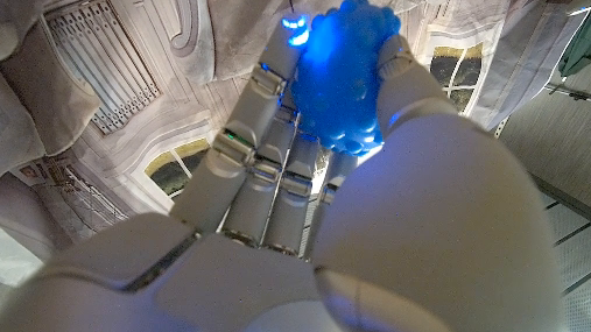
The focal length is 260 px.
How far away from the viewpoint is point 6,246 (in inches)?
21.37

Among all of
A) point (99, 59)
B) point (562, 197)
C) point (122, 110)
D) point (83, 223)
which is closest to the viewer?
point (99, 59)

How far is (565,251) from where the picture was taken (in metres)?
1.43

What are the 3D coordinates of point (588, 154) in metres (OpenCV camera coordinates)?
(1.764, -0.062, 1.526)

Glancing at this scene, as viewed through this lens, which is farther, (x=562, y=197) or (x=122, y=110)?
(x=562, y=197)

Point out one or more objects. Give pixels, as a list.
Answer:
- blue ball (342, 77)

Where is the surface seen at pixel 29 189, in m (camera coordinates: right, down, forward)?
(-0.593, 0.051, 0.600)

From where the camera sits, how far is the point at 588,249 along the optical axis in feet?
4.67

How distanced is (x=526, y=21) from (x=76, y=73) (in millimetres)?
1195

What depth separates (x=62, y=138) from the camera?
51.1 cm

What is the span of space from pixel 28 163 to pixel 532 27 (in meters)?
1.42

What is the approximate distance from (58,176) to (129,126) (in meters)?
0.19

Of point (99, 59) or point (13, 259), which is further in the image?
point (13, 259)

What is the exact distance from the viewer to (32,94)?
0.49m

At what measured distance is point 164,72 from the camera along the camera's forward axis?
543 mm

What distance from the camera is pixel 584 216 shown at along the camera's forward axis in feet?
5.13

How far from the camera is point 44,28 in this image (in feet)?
1.39

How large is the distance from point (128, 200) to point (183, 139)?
0.607 feet
